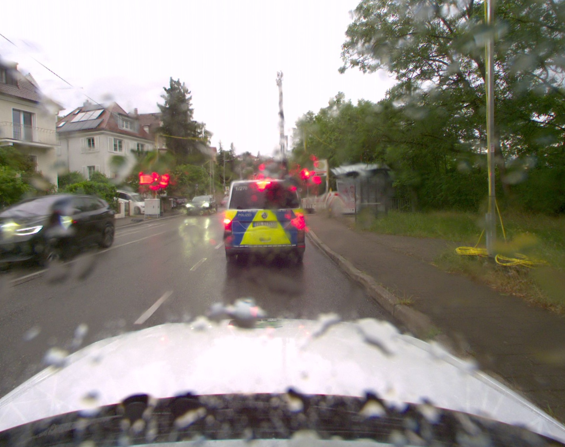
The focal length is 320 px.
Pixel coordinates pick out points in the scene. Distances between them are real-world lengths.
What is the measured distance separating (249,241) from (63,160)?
3603 centimetres

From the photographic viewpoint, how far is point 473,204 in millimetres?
17069

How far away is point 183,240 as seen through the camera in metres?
11.5

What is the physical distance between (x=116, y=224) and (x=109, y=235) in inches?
18.1

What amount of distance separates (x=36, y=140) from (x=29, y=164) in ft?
9.30

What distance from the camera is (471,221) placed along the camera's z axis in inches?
512

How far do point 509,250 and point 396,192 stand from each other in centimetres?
1818

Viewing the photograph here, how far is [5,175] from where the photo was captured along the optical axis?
11818mm

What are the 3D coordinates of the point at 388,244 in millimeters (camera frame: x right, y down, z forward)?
(2954, 551, 9688)

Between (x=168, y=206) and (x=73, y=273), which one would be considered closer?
(x=73, y=273)

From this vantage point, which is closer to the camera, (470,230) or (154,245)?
(154,245)

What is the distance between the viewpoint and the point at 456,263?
18.9 feet

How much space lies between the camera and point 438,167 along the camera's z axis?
20403 mm

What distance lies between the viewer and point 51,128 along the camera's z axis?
72.3ft

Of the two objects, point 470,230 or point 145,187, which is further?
point 145,187

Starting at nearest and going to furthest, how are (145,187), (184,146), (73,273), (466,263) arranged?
1. (466,263)
2. (73,273)
3. (145,187)
4. (184,146)

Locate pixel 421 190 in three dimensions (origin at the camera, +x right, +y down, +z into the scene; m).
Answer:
(7.48, -1.81, 18.49)

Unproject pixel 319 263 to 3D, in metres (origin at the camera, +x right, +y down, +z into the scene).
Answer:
(0.77, 0.86, 7.52)

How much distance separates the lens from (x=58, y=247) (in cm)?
712

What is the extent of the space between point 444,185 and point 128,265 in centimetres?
1492

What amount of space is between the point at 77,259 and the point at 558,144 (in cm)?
1511

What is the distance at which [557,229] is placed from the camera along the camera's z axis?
10528 mm

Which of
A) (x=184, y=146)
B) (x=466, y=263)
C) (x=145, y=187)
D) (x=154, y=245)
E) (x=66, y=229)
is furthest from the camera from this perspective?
(x=184, y=146)
